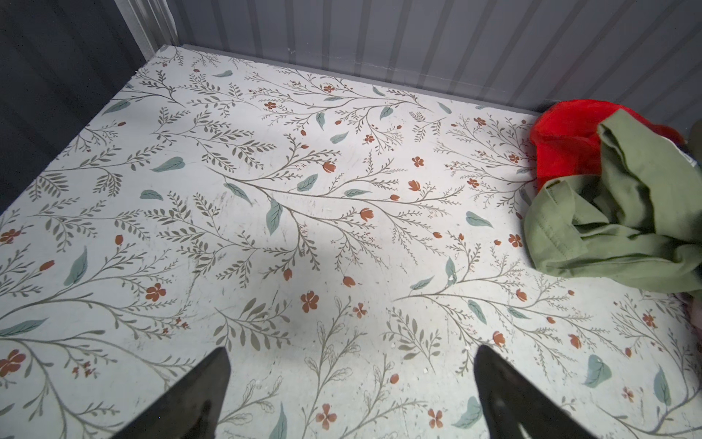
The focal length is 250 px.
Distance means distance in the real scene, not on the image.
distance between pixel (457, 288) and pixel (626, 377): 16.0 cm
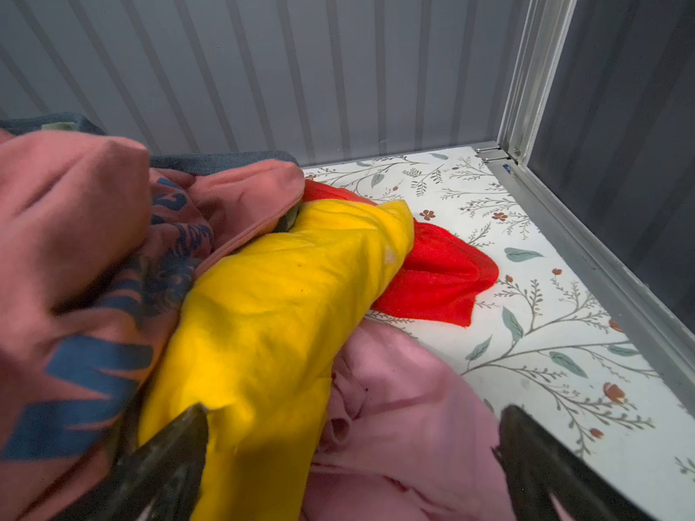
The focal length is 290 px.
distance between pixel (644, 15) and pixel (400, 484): 39.8 cm
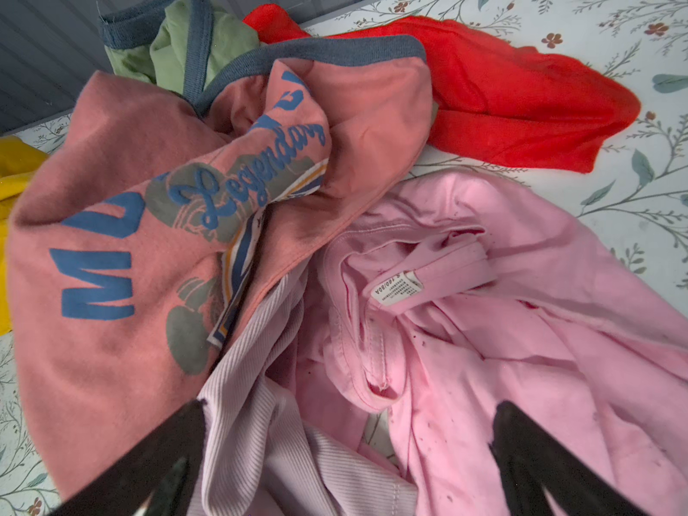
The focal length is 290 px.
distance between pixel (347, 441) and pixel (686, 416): 19.5 cm
